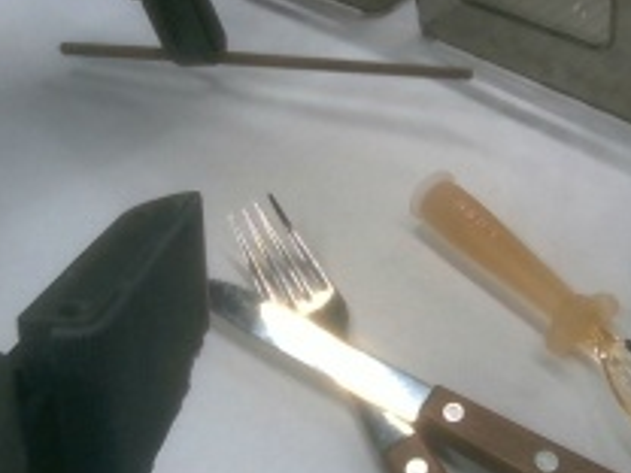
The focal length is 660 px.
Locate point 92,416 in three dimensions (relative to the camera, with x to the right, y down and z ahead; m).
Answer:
(-0.022, 0.018, 0.069)

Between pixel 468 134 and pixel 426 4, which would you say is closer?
pixel 468 134

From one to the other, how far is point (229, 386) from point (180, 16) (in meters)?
0.185

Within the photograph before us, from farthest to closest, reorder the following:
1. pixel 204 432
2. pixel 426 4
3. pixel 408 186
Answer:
pixel 426 4 > pixel 408 186 > pixel 204 432

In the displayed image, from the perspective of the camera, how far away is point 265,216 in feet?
0.889

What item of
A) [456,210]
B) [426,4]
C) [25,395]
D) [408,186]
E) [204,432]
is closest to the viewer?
[25,395]

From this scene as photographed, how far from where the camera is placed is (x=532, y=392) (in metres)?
0.197

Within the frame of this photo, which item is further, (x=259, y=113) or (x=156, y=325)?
(x=259, y=113)

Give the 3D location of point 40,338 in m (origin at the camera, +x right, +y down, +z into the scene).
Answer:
(-0.027, 0.010, 0.067)

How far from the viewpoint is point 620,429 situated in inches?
7.23

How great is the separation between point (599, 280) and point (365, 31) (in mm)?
198

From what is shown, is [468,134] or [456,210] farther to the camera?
[468,134]

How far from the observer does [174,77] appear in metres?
0.364

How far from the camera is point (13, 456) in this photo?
0.184 ft

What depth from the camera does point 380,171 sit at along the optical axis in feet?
0.907

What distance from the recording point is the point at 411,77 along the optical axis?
315 mm

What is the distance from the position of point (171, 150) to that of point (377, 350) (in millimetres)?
155

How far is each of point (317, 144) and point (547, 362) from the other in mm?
144

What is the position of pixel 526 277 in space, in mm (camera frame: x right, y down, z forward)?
(70, 14, 216)

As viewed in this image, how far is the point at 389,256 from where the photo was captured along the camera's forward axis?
9.62 inches

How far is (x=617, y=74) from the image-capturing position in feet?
0.807

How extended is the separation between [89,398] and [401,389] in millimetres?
143

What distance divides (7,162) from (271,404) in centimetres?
21.3
